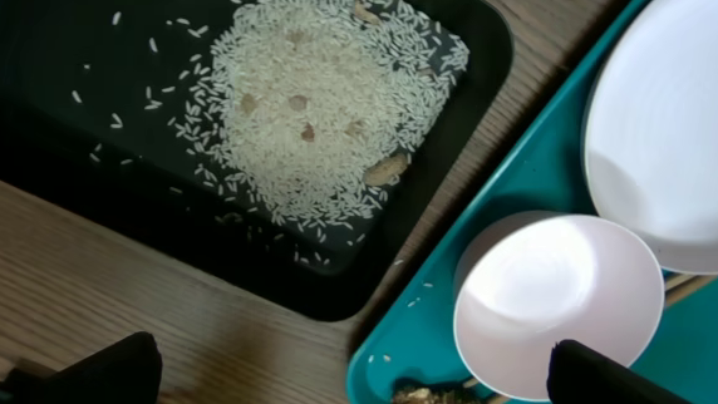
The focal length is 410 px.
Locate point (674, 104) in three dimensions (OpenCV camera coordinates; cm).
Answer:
(18.7, -5.8, 24.2)

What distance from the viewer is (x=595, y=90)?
8.90 inches

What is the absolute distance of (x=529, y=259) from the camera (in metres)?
0.264

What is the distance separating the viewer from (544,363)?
0.263 meters

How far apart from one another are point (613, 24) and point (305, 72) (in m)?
0.165

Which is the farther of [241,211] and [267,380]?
[267,380]

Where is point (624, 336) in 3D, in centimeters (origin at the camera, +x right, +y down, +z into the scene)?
(16.2, 8.2, 24.5)

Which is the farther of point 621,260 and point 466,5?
point 621,260

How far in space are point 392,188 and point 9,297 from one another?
26.1cm

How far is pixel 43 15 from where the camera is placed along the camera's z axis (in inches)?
8.47

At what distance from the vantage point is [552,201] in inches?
10.18

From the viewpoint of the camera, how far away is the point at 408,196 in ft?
0.781

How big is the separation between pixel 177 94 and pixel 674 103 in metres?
0.289

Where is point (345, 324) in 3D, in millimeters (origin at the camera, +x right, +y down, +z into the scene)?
(-9, 85, 281)

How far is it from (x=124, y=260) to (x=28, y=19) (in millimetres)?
143

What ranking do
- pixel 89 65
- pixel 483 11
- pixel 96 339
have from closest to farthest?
pixel 483 11 < pixel 89 65 < pixel 96 339

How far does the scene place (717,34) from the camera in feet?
0.758

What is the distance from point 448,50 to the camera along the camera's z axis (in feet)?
0.754

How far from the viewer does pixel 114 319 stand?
10.69 inches

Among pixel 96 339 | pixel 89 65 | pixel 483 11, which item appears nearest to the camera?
pixel 483 11

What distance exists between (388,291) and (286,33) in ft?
0.560

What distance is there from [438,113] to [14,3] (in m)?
0.234

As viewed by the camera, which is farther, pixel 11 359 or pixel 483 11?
pixel 11 359
